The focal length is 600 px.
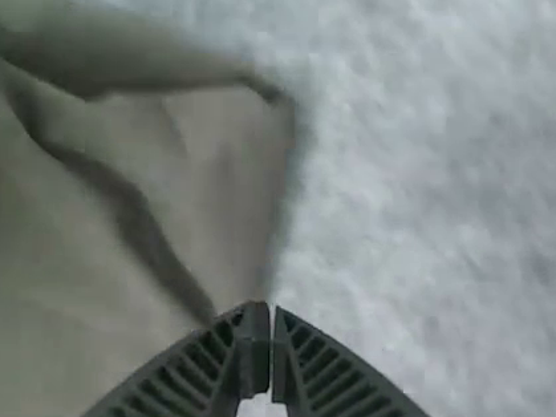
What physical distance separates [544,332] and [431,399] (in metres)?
0.051

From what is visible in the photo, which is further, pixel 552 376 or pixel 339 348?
pixel 552 376

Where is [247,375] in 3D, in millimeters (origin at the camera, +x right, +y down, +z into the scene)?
(-6, 33, 119)

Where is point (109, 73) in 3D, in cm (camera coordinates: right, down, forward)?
(-5.8, -4.6, 21.2)

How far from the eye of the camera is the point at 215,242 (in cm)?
22.0

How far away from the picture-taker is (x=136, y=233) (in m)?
0.216

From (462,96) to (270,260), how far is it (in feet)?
0.304

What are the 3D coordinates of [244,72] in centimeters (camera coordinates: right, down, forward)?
(-1.2, -4.8, 21.3)

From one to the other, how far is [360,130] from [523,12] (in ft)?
0.233

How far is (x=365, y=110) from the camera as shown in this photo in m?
0.216

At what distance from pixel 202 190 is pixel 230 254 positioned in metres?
0.025

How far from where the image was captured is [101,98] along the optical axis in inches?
8.37

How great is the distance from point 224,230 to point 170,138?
0.125ft

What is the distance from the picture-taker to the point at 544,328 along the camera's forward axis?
0.228 m

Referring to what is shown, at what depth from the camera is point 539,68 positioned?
0.214m

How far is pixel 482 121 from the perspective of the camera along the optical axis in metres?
0.217

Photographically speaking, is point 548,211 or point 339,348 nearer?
point 339,348

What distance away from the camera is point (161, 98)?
21.4 centimetres

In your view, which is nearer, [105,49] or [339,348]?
[339,348]

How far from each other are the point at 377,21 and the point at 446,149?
0.170ft

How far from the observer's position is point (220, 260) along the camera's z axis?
0.220 meters
